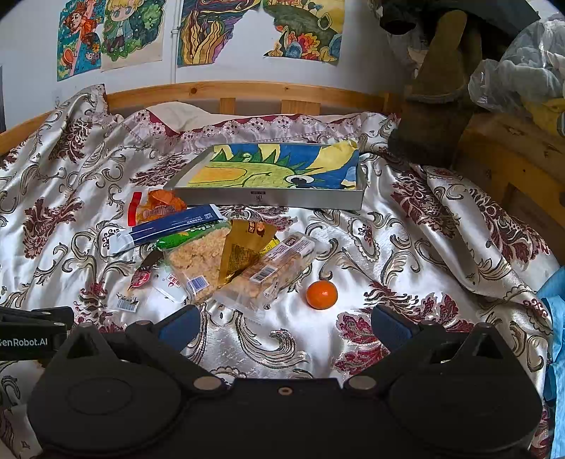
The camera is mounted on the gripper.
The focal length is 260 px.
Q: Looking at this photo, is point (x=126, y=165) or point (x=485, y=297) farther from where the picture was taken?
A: point (x=126, y=165)
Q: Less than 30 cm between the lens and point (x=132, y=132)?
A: No.
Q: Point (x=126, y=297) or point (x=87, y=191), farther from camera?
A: point (x=87, y=191)
